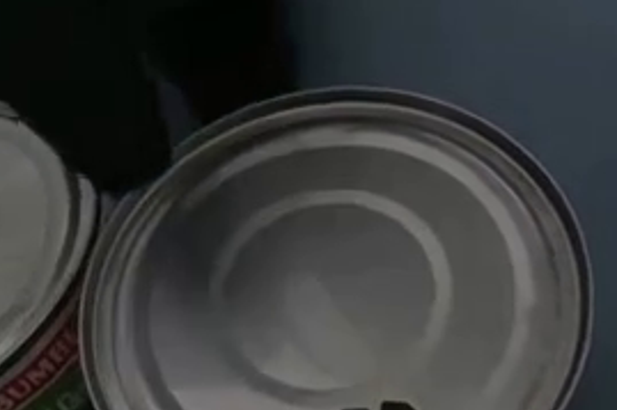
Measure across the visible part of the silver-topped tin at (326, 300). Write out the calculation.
Actual size: about 8.5 cm
Endpoints: (87, 349), (584, 248)
Size in pixels = sqrt((584 - 87)^2 + (349 - 248)^2) = 507 px
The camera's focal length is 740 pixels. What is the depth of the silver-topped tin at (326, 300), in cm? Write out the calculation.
Depth = focal length * actual size / size in pixels = 740 * 8.5 / 507 = 12.4 cm
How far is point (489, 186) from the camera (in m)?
0.129
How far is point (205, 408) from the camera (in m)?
0.126
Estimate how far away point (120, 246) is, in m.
0.137
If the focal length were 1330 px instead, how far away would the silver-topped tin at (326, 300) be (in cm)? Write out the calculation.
Depth = focal length * actual size / size in pixels = 1330 * 8.5 / 507 = 22.3 cm
